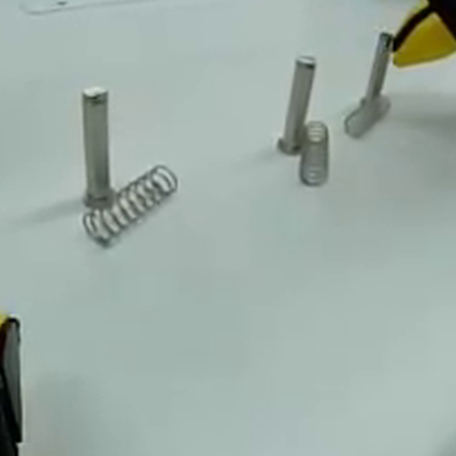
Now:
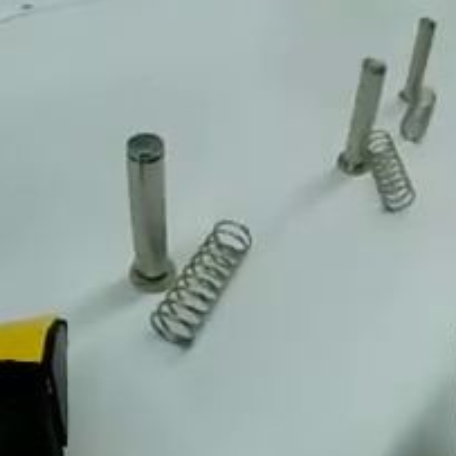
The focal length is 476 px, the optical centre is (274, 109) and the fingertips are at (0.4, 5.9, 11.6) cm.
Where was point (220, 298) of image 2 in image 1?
[141, 220]
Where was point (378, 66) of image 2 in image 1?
[309, 62]
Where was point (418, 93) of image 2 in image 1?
[376, 100]
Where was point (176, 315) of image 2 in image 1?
[102, 221]
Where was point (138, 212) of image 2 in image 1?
[88, 143]
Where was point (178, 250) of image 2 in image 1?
[123, 185]
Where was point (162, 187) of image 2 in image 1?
[106, 126]
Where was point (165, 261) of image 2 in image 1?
[107, 187]
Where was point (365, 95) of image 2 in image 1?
[298, 87]
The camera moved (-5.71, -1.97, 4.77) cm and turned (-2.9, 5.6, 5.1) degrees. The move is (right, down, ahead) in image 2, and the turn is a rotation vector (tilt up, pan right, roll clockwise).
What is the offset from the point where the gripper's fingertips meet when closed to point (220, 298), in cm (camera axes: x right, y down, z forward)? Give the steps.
In image 1: (141, 220)
Lens distortion: noticeable, but triangulation still works here
Without the rotation = (141, 220) rotated by (2.9, -5.6, -5.1) degrees = (101, 212)
Shift in x = 101 - 220 = -119 px
Pixels from centre = 101 - 274 = -173 px
Depth = (focal length * move right - pixels from centre * move ahead) / shift = (476 * (-5.71) - (-173) * 4.77) / (-119) = (-2717.96 - (-825.21)) / (-119) = -1892.75 / (-119) = 15.9 cm
Right of the camera ≈ -1.9 cm
Down from the camera ≈ 6.8 cm
Offset = (right, down, depth) - fingertips = (-1.9, 6.8, 15.9) - (0.4, 5.9, 11.6) = (-2.3, 0.9, 4.3) cm
Between the fingers? no
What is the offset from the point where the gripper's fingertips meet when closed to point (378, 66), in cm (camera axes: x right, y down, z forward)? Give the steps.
In image 1: (309, 62)
Lens distortion: small
Without the rotation = (309, 62) rotated by (2.9, -5.6, -5.1) degrees = (257, 37)
Shift in x = 257 - 378 = -121 px
Pixels from centre = 257 - 274 = -17 px
Depth = (focal length * move right - pixels from centre * move ahead) / shift = (476 * (-5.71) - (-17) * 4.77) / (-121) = (-2717.96 - (-81.09)) / (-121) = -2636.87 / (-121) = 21.8 cm
Right of the camera = (x - centre x) * depth / focal length = (378 - 274) * 21.8 / 476 = 4.8 cm
Down from the camera = (y - centre y) * depth / focal length = (66 - 109) * 21.8 / 476 = -2.0 cm
Offset = (right, down, depth) - fingertips = (4.8, -2.0, 21.8) - (0.4, 5.9, 11.6) = (4.4, -7.9, 10.2) cm
Between the fingers? no
